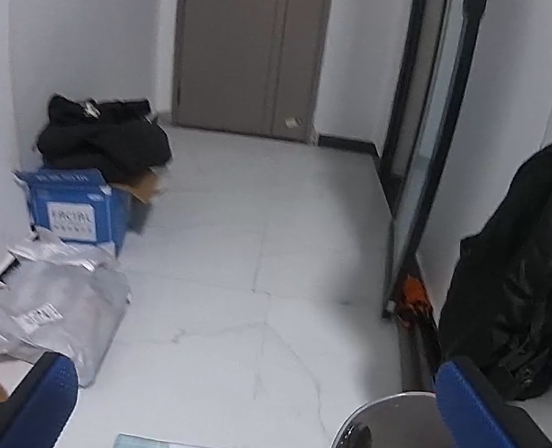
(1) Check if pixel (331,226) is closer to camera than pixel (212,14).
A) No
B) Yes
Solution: B
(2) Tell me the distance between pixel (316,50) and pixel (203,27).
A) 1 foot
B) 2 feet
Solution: B
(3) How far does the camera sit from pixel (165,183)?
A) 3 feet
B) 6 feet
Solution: B
